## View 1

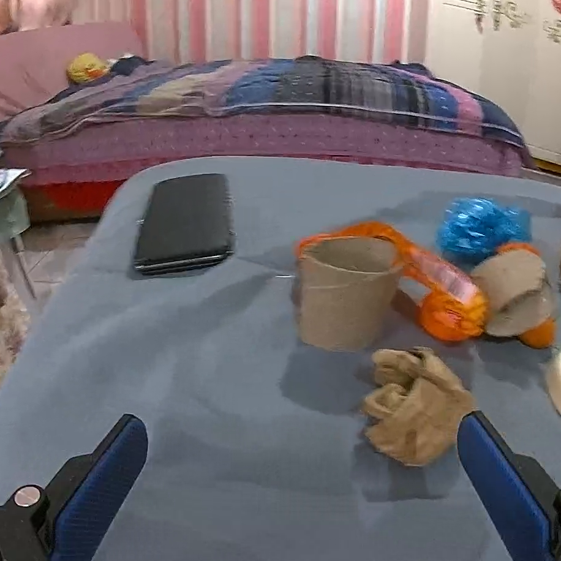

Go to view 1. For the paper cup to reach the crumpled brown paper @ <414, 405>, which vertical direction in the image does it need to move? down
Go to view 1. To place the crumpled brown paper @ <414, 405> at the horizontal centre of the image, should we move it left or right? left
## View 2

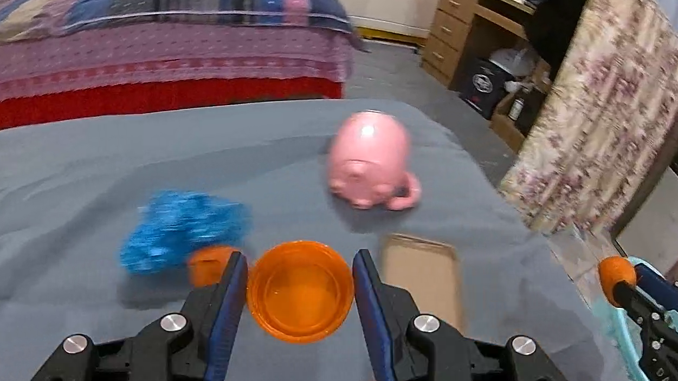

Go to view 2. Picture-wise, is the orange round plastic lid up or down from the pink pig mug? down
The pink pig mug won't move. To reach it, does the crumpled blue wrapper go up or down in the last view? up
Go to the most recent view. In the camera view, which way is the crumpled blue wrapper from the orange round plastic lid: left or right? left
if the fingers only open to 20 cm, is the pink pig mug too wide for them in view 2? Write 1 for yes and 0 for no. 0
